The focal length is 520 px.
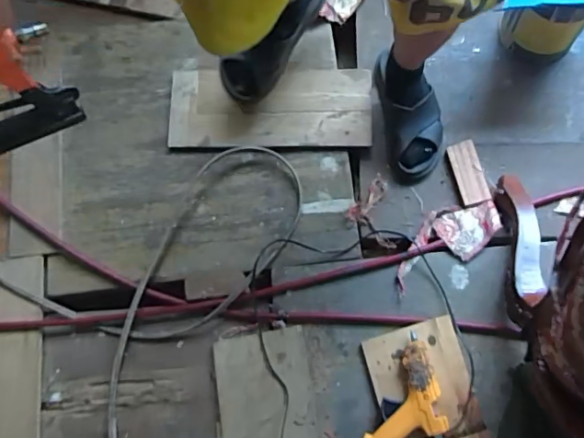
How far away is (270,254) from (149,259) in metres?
0.24

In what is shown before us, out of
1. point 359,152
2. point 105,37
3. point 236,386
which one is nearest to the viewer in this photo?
point 236,386

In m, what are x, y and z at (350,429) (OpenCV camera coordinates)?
(0.108, 0.370, 0.907)

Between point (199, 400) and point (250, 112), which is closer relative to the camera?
point (199, 400)

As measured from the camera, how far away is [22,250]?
112.5 centimetres

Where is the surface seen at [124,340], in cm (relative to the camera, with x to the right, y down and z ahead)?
(-30.3, 22.6, 103.2)

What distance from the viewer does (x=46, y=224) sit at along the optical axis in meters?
1.11

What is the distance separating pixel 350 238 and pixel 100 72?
2.088ft

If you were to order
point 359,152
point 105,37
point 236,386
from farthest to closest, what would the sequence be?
point 105,37
point 359,152
point 236,386

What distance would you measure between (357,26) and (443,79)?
225 millimetres

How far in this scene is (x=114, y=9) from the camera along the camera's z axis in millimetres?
1204

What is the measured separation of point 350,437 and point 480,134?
24.95 inches

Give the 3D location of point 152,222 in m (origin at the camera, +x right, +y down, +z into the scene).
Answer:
(-0.267, 0.006, 1.085)

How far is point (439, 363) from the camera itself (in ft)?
2.92

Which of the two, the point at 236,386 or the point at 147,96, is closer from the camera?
the point at 236,386

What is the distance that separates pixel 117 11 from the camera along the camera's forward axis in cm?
120.3

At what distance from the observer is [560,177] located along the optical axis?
985 mm

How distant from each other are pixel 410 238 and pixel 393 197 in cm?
9.4

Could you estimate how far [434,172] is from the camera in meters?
1.02

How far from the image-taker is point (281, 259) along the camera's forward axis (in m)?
1.02

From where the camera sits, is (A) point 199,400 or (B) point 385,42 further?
(B) point 385,42

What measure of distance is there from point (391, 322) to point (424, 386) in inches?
5.28

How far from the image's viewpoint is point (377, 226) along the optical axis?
40.06 inches
